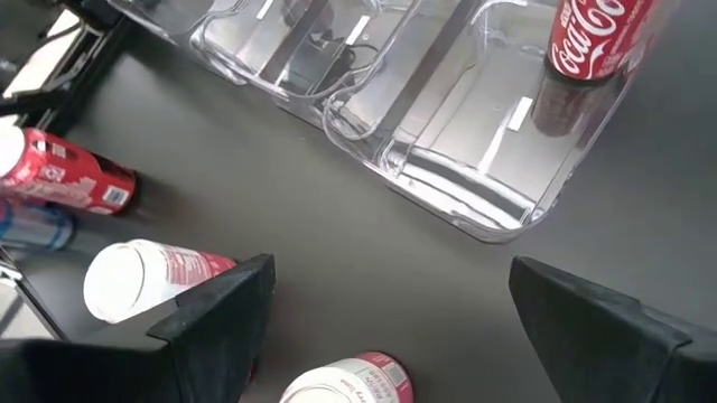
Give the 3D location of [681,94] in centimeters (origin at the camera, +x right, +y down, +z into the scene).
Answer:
(27.0, -9.2, 29.8)

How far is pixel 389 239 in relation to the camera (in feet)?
1.12

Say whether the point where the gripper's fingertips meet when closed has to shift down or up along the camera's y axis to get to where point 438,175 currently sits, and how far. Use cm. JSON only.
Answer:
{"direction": "up", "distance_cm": 4.7}

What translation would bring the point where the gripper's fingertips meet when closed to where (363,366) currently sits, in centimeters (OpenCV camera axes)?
(-0.7, 9.3, 13.9)

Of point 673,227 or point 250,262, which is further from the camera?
point 673,227

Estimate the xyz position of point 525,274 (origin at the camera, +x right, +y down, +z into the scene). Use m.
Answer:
(0.045, 0.019, 0.097)

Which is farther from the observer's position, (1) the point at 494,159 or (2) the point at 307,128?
(2) the point at 307,128

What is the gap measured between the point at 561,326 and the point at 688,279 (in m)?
0.27

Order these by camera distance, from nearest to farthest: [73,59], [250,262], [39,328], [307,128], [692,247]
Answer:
[250,262], [692,247], [307,128], [39,328], [73,59]

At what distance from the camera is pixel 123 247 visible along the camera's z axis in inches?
10.99

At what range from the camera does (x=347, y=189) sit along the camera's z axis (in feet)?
1.21

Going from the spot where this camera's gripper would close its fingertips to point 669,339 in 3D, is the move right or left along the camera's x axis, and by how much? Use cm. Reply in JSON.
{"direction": "right", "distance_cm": 4.1}

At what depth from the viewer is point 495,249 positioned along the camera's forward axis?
31.1 centimetres

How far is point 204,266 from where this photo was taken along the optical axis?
1.070ft

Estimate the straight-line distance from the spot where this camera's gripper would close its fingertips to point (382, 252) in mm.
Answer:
234

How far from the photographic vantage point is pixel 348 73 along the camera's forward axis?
0.41m

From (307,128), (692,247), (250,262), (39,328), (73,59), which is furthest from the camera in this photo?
(73,59)

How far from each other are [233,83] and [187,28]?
0.14 meters

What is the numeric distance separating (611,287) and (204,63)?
52.2 cm

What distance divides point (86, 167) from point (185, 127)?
0.391ft

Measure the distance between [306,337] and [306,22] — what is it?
14.52 inches

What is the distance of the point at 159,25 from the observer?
0.53 m

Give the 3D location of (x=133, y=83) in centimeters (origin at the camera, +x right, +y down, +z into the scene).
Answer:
(-32.6, -17.7, 52.1)

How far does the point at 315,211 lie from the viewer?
1.226 feet

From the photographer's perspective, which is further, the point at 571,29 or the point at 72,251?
the point at 72,251

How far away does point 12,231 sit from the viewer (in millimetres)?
413

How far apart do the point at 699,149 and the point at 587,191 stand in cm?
8.7
